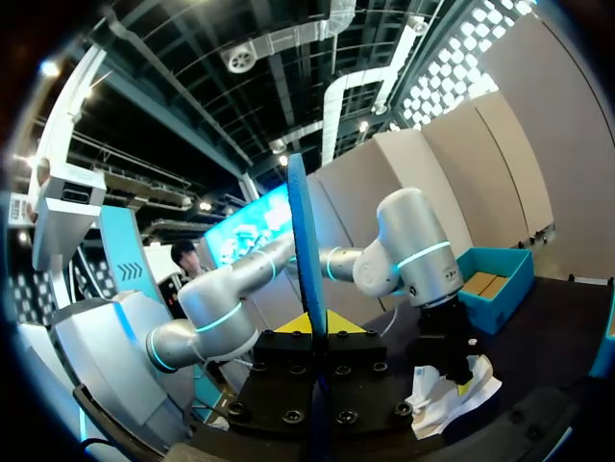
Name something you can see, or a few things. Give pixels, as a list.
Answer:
- shoe (453,399)

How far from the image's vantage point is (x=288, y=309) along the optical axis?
203.5 cm

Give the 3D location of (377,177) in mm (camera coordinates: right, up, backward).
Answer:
(516, 543, -1755)

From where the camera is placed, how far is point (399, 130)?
1.750 m

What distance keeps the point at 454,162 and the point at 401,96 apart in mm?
5373

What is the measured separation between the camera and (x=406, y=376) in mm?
482

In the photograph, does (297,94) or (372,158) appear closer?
(372,158)

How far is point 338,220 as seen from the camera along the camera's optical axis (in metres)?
2.022

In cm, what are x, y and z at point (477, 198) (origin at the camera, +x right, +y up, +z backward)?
(175.1, 42.6, -174.6)

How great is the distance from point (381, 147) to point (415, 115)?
5.401 m

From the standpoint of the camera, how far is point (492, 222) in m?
1.708

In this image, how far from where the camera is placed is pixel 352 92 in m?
5.368

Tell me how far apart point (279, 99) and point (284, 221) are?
193.03 inches

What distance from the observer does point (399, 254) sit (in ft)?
0.990

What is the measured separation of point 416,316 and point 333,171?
1.543 meters

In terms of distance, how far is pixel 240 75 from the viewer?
3726 millimetres

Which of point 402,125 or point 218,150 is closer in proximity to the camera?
point 218,150

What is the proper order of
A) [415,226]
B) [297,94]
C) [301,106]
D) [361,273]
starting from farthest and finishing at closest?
1. [301,106]
2. [297,94]
3. [361,273]
4. [415,226]
